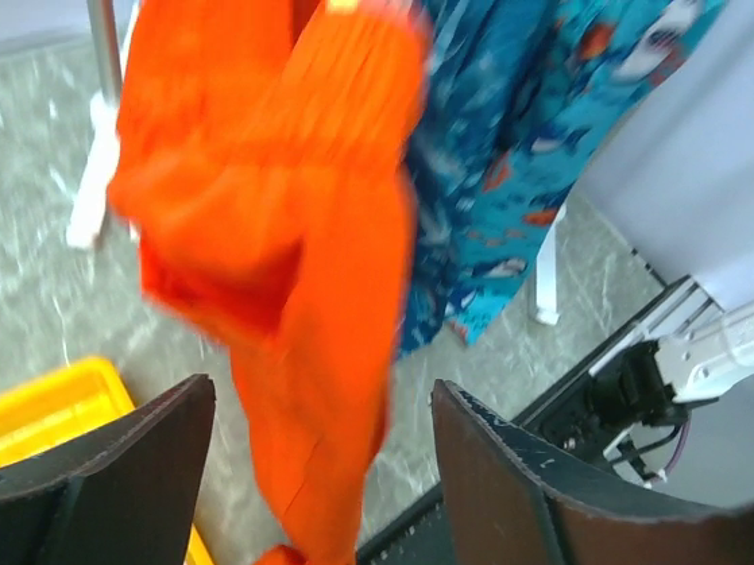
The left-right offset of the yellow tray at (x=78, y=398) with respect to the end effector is 25 centimetres to the left.
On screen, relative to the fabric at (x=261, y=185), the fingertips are lower.
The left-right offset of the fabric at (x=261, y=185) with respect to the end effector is 2 centimetres to the left.
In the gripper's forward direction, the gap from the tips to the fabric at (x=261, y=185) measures 6 centimetres.
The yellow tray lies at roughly 50 centimetres from the camera.
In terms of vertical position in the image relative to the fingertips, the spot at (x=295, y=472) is further down.
